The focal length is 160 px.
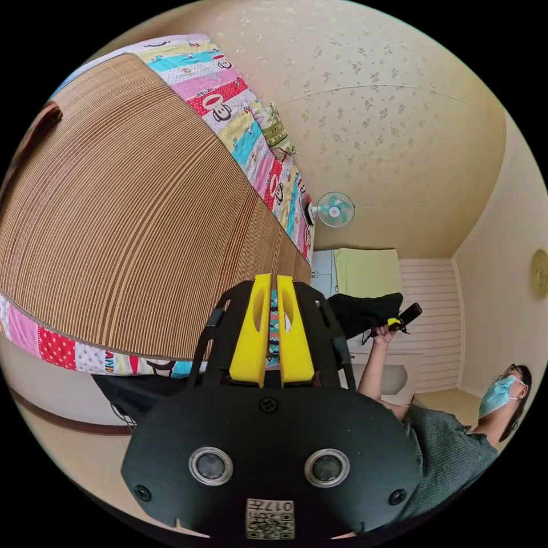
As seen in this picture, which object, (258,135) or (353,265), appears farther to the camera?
(353,265)

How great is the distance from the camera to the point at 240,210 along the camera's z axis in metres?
0.614

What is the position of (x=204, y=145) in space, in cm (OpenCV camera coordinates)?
(-25.5, -48.7, 42.5)

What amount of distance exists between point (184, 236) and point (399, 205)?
197.5 centimetres

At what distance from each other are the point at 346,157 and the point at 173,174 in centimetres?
135.5

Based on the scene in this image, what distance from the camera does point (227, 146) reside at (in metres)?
0.529

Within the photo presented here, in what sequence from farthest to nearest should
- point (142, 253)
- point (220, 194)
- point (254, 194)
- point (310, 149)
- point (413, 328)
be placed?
point (413, 328), point (310, 149), point (254, 194), point (220, 194), point (142, 253)

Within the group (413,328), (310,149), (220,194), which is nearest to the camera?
(220,194)

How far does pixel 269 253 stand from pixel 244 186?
0.340m

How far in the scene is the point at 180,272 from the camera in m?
0.386

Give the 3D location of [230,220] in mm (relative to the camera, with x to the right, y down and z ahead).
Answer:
(-167, -226, 569)

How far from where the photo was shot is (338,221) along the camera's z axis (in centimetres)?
135.4

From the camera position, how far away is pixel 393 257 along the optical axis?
1.958m

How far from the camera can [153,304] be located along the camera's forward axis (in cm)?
32.0

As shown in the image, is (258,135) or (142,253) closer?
(142,253)

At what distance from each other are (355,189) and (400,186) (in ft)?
1.547

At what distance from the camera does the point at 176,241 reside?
376 mm

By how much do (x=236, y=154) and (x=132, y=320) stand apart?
29.04 inches

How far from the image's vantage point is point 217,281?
0.504m

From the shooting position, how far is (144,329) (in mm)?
291

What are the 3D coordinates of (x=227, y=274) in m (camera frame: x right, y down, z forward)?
(-0.166, -0.019, 0.546)

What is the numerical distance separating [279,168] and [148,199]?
0.974 meters

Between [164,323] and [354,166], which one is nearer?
[164,323]
